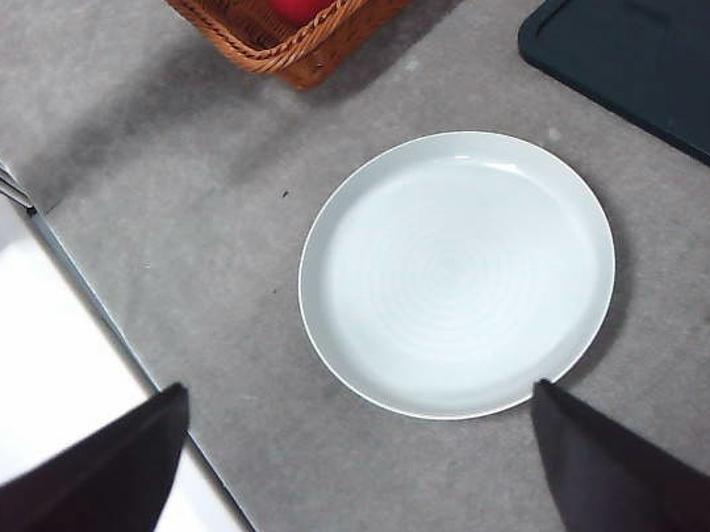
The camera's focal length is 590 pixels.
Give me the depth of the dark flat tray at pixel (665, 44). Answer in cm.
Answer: about 38.0 cm
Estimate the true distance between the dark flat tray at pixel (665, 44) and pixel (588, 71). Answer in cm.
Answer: about 4.9 cm
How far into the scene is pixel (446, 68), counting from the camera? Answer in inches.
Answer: about 17.1 in
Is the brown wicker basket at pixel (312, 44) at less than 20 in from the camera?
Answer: yes
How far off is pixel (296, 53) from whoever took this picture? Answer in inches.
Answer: about 15.9 in
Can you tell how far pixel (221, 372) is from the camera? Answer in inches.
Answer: about 15.2 in
